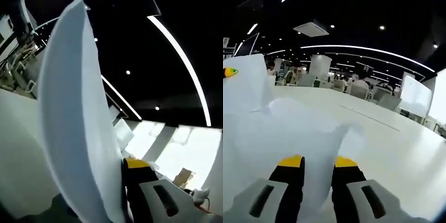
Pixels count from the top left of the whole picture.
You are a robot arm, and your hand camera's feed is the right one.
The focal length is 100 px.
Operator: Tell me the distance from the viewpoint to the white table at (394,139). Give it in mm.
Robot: 271
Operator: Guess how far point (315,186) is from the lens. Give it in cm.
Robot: 8.9
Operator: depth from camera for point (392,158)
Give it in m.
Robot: 0.176
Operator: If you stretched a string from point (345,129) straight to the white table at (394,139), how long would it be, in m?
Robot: 0.170
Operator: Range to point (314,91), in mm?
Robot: 754
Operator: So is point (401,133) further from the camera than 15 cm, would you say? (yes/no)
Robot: Yes
